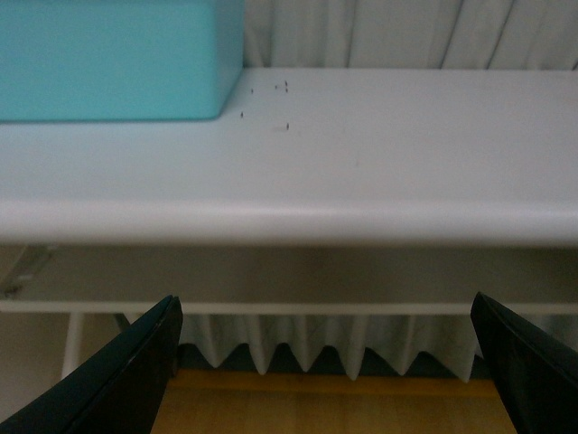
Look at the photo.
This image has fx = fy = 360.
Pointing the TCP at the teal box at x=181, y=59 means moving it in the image up.
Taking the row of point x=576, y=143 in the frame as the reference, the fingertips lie below it.
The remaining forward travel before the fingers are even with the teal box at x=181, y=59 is 273 millimetres.
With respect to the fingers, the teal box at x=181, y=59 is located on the left.
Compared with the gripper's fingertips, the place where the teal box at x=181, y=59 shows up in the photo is higher.
